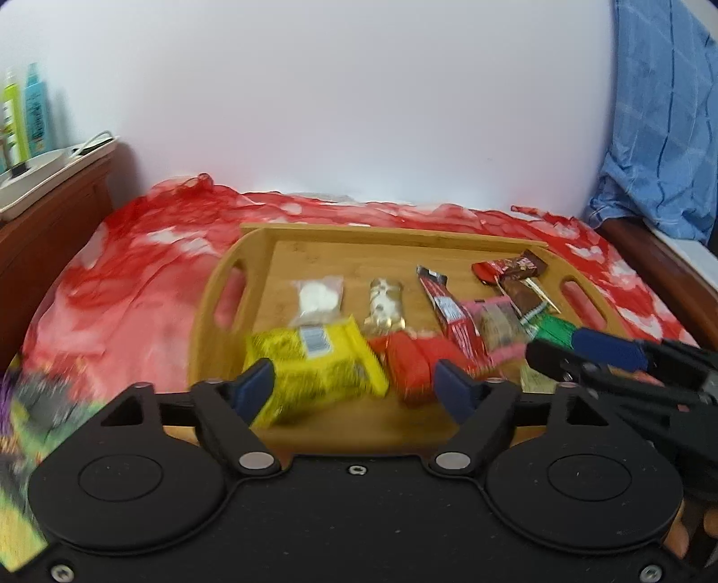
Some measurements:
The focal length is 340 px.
* **distance camera to the red packet at pixel (413, 363) (cm):** 19.1
* **dist the yellow packet at pixel (313, 358) to the wooden tray at pixel (251, 237) (cm):** 16.5
* **depth at the yellow packet at pixel (313, 358) (cm):** 21.7
* **the wooden tray at pixel (251, 237) camera depth (cm):** 32.6
* **estimated depth of the spot at (569, 338) (cm):** 23.8
